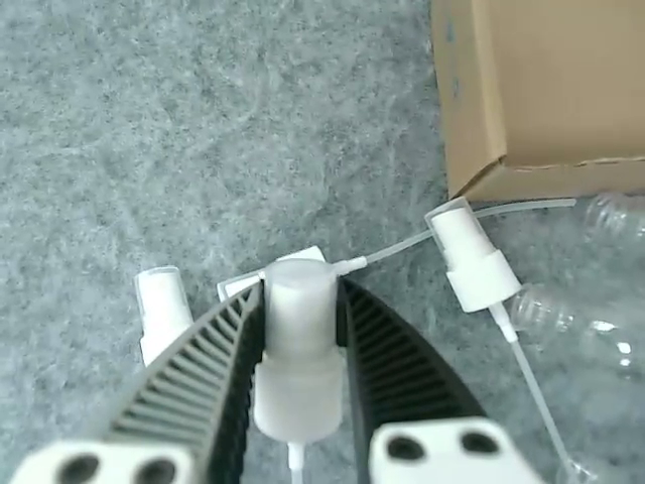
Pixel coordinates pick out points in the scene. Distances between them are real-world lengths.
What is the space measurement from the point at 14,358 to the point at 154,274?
2.69 inches

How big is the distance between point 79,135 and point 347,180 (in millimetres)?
120

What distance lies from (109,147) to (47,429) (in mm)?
118

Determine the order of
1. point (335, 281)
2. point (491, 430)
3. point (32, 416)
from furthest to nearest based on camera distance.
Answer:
point (32, 416)
point (335, 281)
point (491, 430)

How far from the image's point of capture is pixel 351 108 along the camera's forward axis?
0.644 ft

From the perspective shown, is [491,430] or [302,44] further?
[302,44]

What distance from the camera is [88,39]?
0.683ft

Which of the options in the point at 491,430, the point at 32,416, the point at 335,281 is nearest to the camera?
the point at 491,430

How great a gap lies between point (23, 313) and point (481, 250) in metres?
0.188

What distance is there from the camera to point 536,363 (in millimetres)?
179

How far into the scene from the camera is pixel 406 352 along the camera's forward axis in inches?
3.92

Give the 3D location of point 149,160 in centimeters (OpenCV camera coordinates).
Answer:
(-7.5, -3.7, 19.7)

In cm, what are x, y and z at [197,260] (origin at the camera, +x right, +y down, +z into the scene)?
(-5.2, 0.6, 18.8)

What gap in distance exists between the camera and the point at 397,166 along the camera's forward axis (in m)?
0.192

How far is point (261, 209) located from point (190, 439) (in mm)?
123

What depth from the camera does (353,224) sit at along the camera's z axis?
0.188 m

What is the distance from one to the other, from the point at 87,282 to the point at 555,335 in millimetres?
192

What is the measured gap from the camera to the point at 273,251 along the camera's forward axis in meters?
0.188

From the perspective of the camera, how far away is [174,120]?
19.9 cm

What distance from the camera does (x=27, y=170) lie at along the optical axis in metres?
0.200

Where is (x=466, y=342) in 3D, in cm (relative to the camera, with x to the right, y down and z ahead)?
(5.6, 3.7, 17.8)

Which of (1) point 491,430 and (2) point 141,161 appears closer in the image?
(1) point 491,430

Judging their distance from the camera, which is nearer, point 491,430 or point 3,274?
point 491,430
